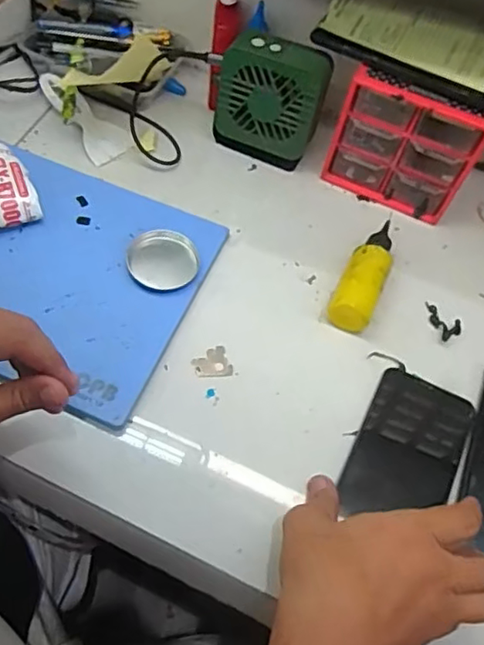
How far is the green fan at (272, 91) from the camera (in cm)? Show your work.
Endpoints: (285, 39), (249, 156)
True span ≈ 11.9 cm
Span in the image = √((285 - 249)² + (156 - 39)²) = 122 px
Focal length ≈ 600 px
Distance = focal length · true span / span in the image = 600 · 11.9 / 122 = 58.5 cm
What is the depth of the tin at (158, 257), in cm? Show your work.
Endpoints: (125, 260), (199, 260)
True span ≈ 6.5 cm
Span in the image = 199 - 125 = 74 px
Distance = focal length · true span / span in the image = 600 · 6.5 / 74 = 52.7 cm
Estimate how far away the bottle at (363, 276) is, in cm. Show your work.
Endpoints: (389, 219), (342, 330)
True span ≈ 11.0 cm
Span in the image = √((389 - 342)² + (330 - 219)²) = 121 px
Distance = focal length · true span / span in the image = 600 · 11.0 / 121 = 54.5 cm
